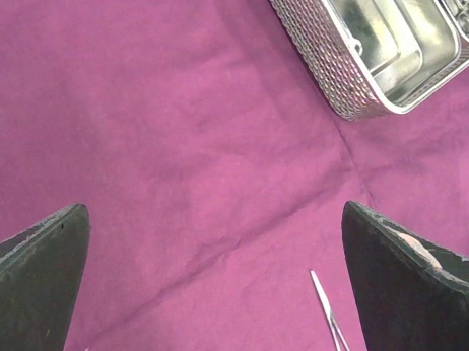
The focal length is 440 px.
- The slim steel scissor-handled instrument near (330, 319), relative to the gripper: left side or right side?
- That's right.
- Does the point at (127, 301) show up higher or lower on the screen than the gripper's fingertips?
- The point at (127, 301) is lower in the photo.
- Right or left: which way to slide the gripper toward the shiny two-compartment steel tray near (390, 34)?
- Right!
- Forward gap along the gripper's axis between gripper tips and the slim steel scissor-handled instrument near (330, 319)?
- Roughly 0.057 m ahead of the tips.
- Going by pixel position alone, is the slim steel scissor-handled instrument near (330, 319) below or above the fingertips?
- The slim steel scissor-handled instrument near (330, 319) appears below the fingertips in the photo.
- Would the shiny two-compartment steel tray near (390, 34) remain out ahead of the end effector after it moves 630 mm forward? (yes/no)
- No.
